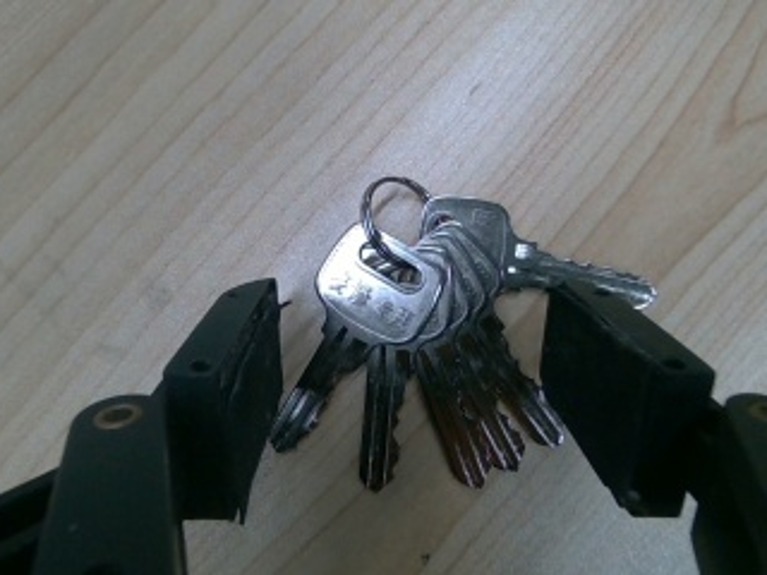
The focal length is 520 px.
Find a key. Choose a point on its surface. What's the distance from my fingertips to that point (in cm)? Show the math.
Where the fingertips would meet: at (404, 322), depth ≈ 11.4 cm
Key: at (379, 310), depth ≈ 11.2 cm
Forward = object depth - fingertip depth = 11.2 - 11.4 = -0.2 cm
Right of the fingertips ≈ -0.5 cm
Down from the fingertips ≈ -0.3 cm
Straight-line distance = √(forward² + right² + down²) = √((-0.2)² + (-0.5)² + (-0.3)²) = 0.6 cm
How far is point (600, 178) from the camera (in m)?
0.116
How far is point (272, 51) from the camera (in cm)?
12.2
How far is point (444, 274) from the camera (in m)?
0.110
